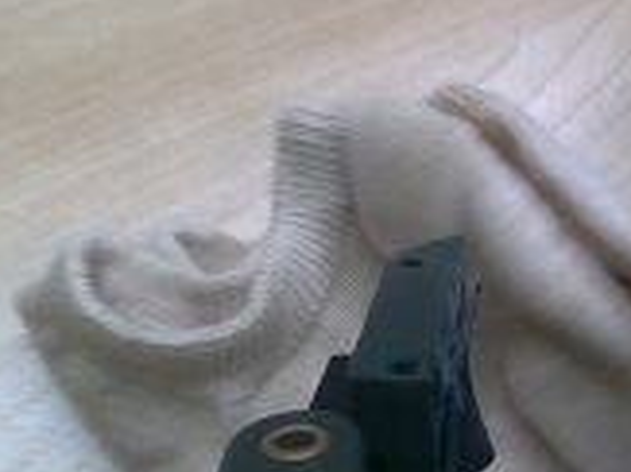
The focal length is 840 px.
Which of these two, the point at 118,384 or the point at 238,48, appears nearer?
the point at 118,384

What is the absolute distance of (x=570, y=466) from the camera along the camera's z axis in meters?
0.133

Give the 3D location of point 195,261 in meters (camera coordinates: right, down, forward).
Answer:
(-0.018, 0.004, 0.144)

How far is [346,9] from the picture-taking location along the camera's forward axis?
0.182 meters

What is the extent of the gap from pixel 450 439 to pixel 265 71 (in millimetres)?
108

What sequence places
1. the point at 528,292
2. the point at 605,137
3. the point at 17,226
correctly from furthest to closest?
the point at 605,137
the point at 17,226
the point at 528,292

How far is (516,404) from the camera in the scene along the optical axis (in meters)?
0.135

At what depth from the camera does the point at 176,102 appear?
0.168 m

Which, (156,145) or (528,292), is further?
(156,145)

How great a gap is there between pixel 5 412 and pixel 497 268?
8.0 centimetres

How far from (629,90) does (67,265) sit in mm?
127

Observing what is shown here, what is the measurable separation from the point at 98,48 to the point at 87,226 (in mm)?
36

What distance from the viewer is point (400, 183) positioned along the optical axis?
0.441ft

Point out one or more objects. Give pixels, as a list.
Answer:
- sock (454, 222)

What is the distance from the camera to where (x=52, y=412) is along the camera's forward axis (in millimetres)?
144

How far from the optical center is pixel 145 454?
0.423 ft

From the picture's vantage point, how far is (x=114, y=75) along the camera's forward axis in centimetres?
16.9

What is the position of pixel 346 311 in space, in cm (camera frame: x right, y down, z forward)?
(0.6, 1.3, 14.1)
